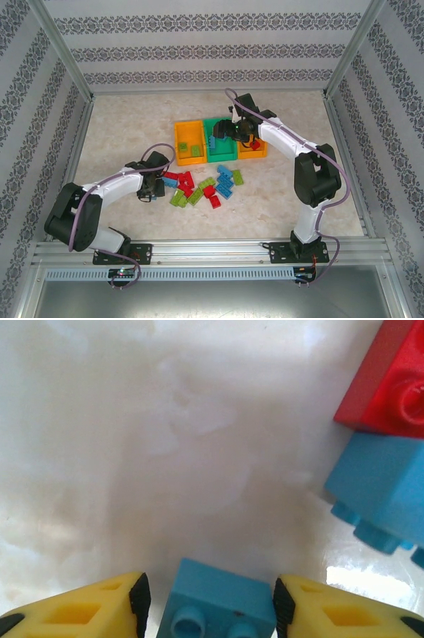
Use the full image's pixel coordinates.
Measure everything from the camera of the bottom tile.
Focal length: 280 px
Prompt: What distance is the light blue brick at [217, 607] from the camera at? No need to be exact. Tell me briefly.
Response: The light blue brick at [217, 607] lies at roughly 3 in from the camera.

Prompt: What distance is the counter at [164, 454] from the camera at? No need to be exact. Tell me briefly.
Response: The counter at [164, 454] lies at roughly 4 in from the camera.

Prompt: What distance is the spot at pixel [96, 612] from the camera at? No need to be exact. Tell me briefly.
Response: The spot at pixel [96, 612] lies at roughly 3 in from the camera.

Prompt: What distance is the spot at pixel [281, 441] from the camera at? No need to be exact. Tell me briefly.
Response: The spot at pixel [281, 441] lies at roughly 3 in from the camera.

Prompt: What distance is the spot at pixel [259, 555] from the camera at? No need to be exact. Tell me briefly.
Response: The spot at pixel [259, 555] lies at roughly 4 in from the camera.

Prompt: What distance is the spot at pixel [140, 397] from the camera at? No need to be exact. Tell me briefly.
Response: The spot at pixel [140, 397] lies at roughly 3 in from the camera.

